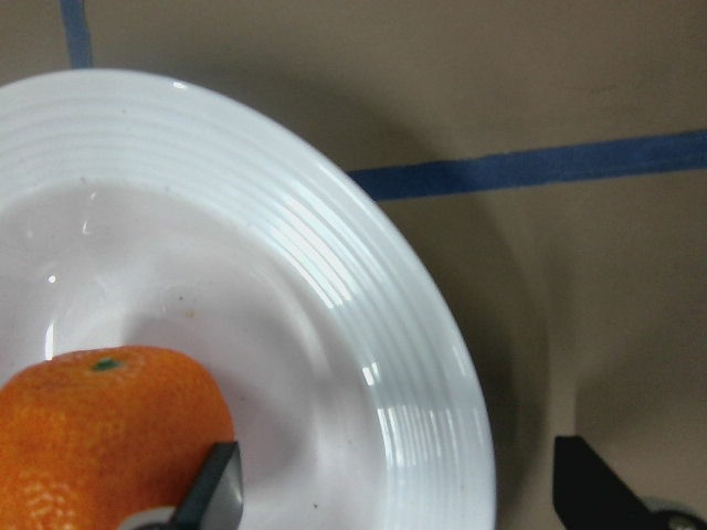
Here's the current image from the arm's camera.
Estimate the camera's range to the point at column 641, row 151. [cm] The depth is 13.5 centimeters.
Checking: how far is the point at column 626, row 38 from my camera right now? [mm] 131 millimeters, roughly.
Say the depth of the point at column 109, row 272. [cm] 17.7 centimeters.
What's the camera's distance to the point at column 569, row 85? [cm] The depth is 13.7 centimeters.
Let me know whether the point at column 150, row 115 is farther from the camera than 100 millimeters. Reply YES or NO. YES
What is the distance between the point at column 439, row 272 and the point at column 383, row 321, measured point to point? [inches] My estimate is 1.1 inches.
